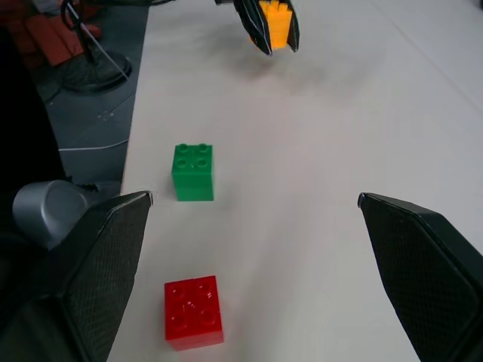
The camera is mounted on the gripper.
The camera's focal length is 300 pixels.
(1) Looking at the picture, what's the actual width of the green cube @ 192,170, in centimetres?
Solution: 2.9 centimetres
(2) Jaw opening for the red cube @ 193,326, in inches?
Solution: 1.2 inches
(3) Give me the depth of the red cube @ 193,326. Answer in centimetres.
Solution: 15.9 centimetres
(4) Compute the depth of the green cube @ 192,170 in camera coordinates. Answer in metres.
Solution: 0.225 metres
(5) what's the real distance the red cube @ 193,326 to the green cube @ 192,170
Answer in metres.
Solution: 0.109 metres
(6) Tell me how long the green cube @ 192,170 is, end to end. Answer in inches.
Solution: 1.8 inches
